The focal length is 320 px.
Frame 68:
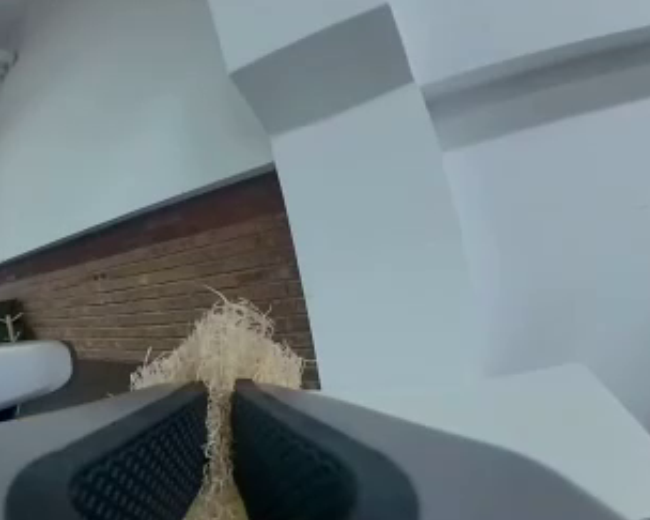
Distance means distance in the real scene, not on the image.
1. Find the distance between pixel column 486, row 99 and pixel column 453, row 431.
82.0 centimeters
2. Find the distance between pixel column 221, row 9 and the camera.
66.9 centimeters
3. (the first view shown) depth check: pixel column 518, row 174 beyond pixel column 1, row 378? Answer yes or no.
yes
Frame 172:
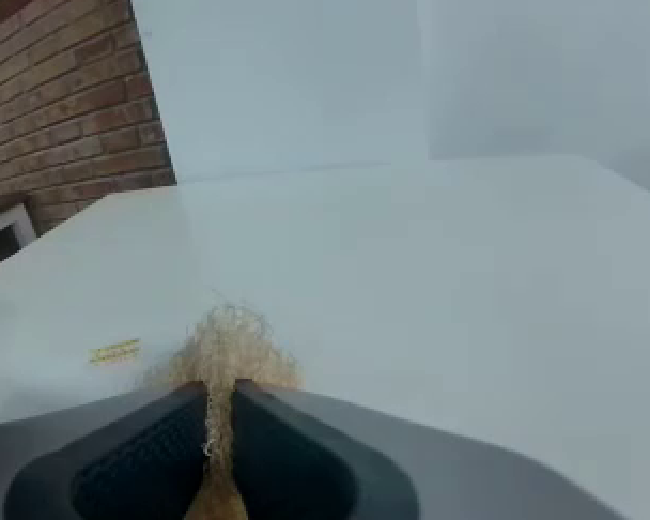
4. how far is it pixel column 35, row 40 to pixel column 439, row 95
91.8 centimeters
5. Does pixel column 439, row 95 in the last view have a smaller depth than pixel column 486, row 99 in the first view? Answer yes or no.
yes
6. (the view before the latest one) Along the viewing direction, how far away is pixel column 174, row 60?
93.8 centimeters
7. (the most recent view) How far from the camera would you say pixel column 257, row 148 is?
45.2 centimeters
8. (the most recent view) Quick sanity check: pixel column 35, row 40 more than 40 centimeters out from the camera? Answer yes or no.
yes
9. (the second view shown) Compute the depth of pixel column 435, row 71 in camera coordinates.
39.3 centimeters
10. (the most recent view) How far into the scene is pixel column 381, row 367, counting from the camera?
17.3 centimeters
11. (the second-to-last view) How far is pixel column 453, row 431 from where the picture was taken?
58.3 centimeters
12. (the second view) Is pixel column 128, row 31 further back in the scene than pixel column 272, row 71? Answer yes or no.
yes
